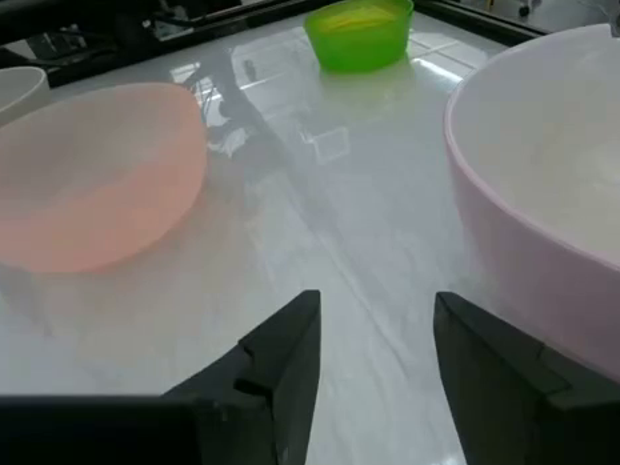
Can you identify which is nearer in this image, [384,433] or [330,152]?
[384,433]

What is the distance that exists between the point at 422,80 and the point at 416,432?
0.309 metres

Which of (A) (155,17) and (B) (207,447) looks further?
(A) (155,17)

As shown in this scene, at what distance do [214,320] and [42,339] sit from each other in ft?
0.309

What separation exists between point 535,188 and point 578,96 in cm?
5.7

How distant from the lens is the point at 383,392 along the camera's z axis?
0.558 ft

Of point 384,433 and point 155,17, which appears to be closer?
point 384,433

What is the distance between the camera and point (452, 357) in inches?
3.49

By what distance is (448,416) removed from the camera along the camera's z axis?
0.159 m

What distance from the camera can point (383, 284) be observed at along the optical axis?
0.692 ft

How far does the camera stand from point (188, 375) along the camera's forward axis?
198 mm

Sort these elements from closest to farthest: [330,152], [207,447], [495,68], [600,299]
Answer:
[207,447] → [600,299] → [495,68] → [330,152]

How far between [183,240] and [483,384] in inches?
8.83

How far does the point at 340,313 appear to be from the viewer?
0.203 meters

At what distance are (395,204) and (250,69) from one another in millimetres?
303

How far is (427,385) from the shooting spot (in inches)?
6.63

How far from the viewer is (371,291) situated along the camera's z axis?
0.210 m

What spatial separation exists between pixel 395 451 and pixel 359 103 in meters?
0.283

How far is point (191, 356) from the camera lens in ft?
0.673

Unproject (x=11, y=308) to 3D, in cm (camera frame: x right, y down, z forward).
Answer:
(-17.1, 4.4, 25.3)

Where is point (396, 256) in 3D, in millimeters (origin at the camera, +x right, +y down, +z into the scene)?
(46, 13, 223)

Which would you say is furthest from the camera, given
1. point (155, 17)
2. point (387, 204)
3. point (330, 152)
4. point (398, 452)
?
point (155, 17)

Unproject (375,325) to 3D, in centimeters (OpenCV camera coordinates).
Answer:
(3.0, 4.2, 19.4)
